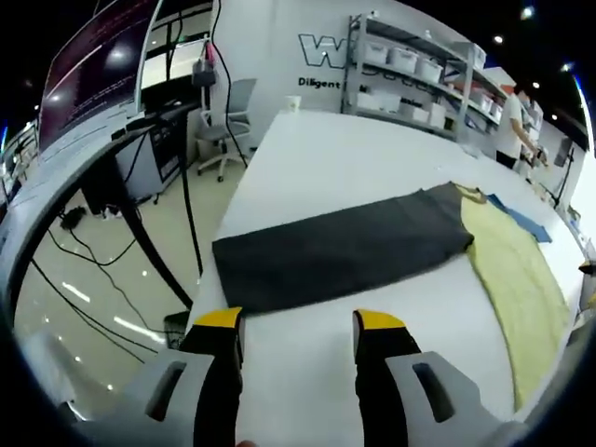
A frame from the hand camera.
<question>If I'm looking through this camera, how far away is the spot at (407, 98)? Answer in a sentence.</question>
<answer>The spot at (407, 98) lies at roughly 2.10 m from the camera.</answer>
<question>If I'm looking through this camera, how far away is the dark grey garment located at (345, 247)? Answer in a sentence.</question>
<answer>The dark grey garment located at (345, 247) lies at roughly 0.20 m from the camera.</answer>
<question>If I'm looking through this camera, how far away is the white table located at (326, 157)? Answer in a sentence.</question>
<answer>The white table located at (326, 157) lies at roughly 0.38 m from the camera.</answer>
